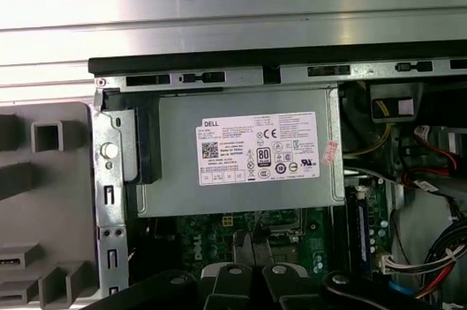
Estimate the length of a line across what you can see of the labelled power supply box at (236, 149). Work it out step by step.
Physical size ≈ 7.5 cm
Endpoints: (234, 94), (240, 210)
Size in pixels = sqrt((240 - 234)^2 + (210 - 94)^2) = 116 px
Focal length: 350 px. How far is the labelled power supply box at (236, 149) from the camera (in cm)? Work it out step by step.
Distance from the camera = focal length * physical size / size in pixels = 350 * 7.5 / 116 = 22.6 cm
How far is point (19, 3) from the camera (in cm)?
38.4
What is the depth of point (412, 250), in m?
0.375
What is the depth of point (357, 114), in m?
0.380
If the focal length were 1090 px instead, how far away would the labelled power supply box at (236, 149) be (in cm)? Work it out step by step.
Distance from the camera = focal length * physical size / size in pixels = 1090 * 7.5 / 116 = 70.5 cm
